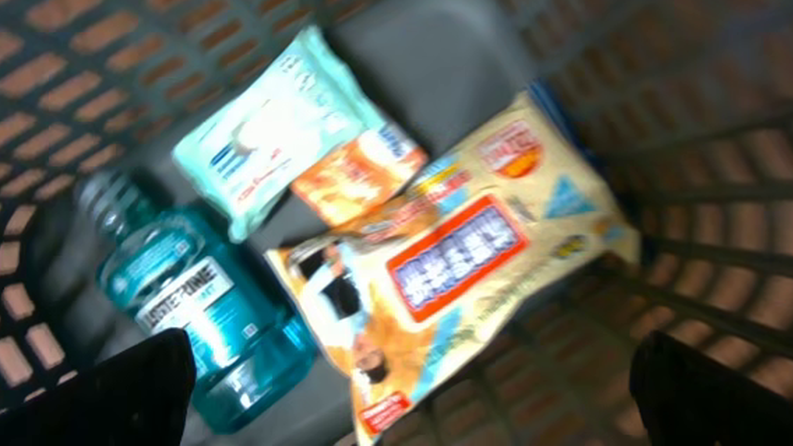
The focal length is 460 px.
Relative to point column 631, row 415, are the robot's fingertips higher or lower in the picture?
higher
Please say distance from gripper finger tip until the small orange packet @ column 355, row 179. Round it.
approx. 0.19 metres
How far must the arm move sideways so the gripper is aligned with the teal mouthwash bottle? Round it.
left: 0.14 metres
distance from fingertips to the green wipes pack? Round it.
approx. 0.20 metres
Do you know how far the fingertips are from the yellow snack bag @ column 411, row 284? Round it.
approx. 0.17 metres
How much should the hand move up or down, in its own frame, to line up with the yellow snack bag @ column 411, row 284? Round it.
down: 0.09 metres
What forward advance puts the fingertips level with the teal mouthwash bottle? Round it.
approx. 0.15 metres
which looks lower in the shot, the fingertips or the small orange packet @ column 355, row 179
the fingertips
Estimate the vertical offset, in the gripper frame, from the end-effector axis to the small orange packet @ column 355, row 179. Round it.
down: 0.04 metres
